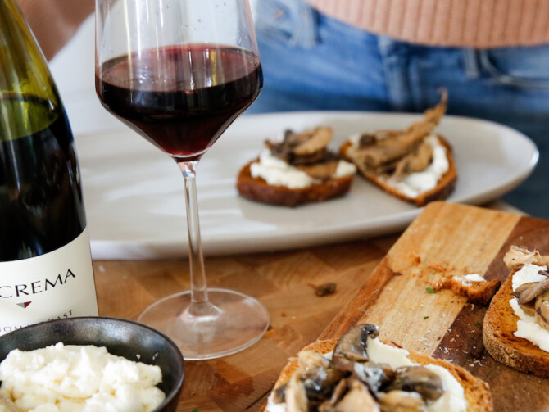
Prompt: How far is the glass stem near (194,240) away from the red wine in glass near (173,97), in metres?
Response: 0.103 m

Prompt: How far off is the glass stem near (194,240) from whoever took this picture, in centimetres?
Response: 64.9 cm

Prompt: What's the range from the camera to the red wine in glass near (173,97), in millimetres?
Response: 571 mm

